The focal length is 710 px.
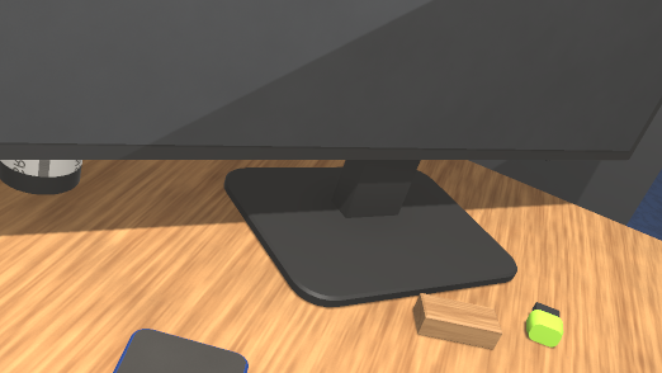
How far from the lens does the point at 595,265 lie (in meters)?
0.661

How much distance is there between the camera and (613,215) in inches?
40.67

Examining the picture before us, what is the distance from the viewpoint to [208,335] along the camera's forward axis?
16.98 inches

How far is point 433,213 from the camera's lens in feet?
2.070

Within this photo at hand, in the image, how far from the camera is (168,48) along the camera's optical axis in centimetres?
41.1

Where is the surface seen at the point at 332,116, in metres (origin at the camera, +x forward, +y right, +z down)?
(0.498, 0.002, -0.049)

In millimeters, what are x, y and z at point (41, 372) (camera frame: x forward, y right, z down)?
(372, -152, 98)

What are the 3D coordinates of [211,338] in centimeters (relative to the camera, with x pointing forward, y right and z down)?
(43.0, -7.3, 9.3)

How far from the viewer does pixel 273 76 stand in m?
0.456

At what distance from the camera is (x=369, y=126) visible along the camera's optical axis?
52.0 cm

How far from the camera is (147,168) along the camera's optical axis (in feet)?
1.886

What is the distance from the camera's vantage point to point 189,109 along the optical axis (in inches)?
17.31
